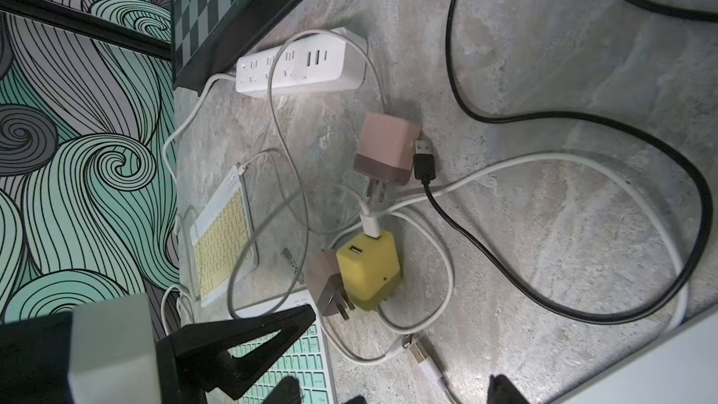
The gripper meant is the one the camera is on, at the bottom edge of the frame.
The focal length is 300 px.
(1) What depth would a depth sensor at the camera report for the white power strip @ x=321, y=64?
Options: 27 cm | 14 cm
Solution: 27 cm
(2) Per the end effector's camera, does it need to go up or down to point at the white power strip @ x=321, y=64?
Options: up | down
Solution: up
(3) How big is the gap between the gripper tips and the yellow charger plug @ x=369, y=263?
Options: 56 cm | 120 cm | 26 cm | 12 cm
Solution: 12 cm
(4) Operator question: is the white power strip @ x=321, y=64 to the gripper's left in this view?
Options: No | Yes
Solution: Yes
